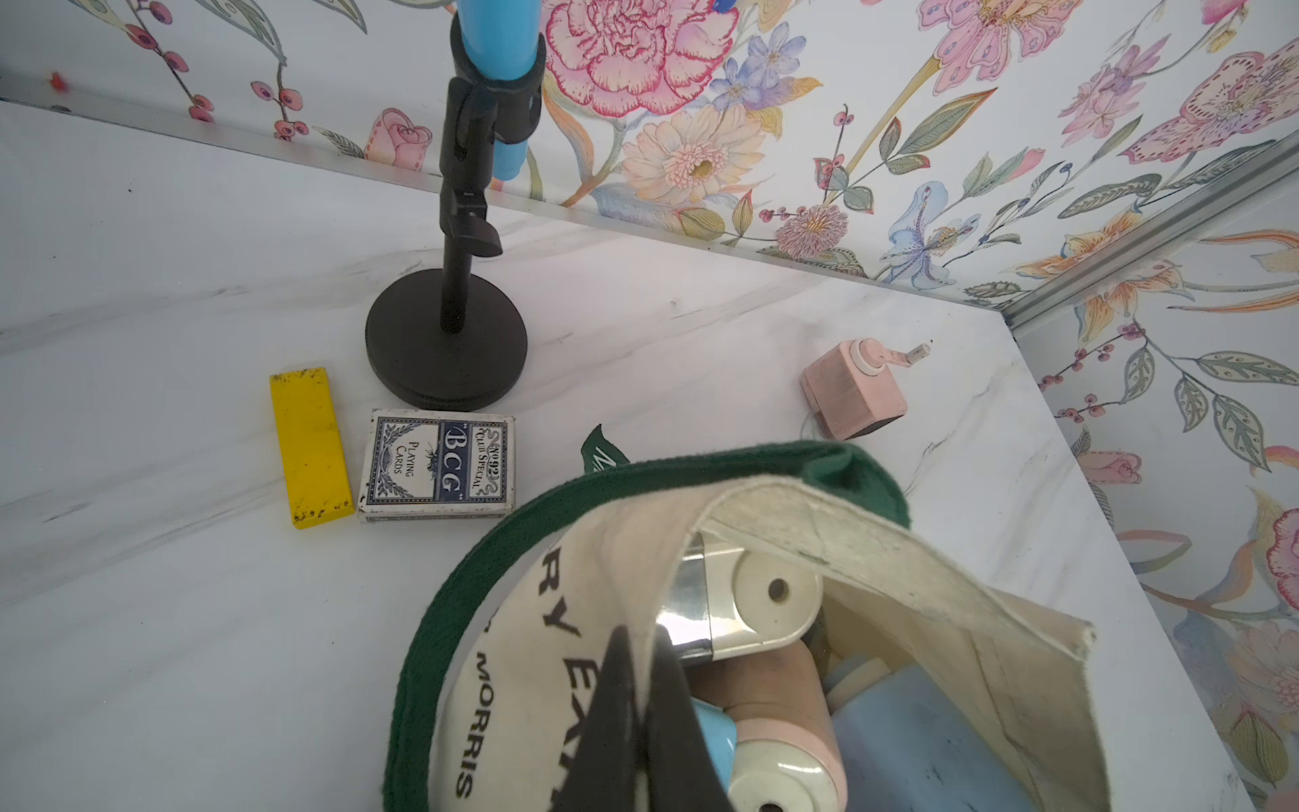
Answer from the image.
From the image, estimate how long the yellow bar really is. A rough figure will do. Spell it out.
ninety-two millimetres
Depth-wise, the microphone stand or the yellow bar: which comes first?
the yellow bar
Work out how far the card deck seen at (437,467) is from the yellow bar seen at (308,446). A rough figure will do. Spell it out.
seventy-three millimetres
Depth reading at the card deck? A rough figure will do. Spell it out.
two hundred eighty-nine millimetres
